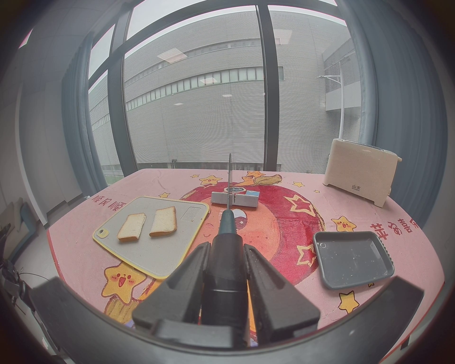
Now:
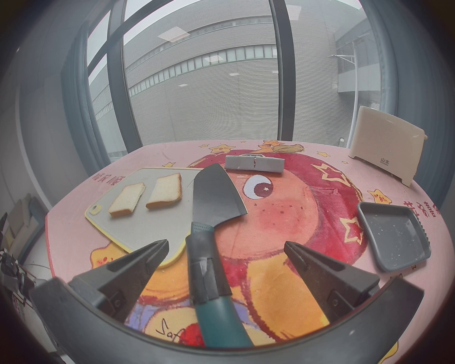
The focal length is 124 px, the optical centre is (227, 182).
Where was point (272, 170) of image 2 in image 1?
[248, 205]
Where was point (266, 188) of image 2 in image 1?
[241, 222]
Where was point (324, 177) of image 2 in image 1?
[293, 209]
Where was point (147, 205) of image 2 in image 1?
[150, 234]
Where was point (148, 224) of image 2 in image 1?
[151, 249]
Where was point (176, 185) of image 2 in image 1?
[172, 218]
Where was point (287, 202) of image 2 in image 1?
[256, 233]
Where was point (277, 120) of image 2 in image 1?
[263, 147]
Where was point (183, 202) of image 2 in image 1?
[178, 232]
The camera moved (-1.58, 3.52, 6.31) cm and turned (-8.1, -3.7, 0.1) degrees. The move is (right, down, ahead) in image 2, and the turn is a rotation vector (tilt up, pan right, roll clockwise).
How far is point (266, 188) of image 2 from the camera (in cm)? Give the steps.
Same point in image 1: (241, 222)
Lens distortion: small
With the camera's turn undone = (241, 222) rotated by (8.1, 3.7, -0.1) degrees = (249, 204)
Parallax in x = 249 - 266 = -17 px
Pixels from centre = 249 - 227 = 22 px
Depth = (focal length × move right - pixels from centre × move ahead) / parallax = (124 × (-1.58) - 22 × 6.31) / (-17) = (-195.92 - 138.82) / (-17) = -334.74 / (-17) = 19.7 cm
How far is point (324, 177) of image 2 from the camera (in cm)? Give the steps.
Same point in image 1: (293, 209)
Lens distortion: too large to triangulate
Depth by eye ≈ 20.7 cm
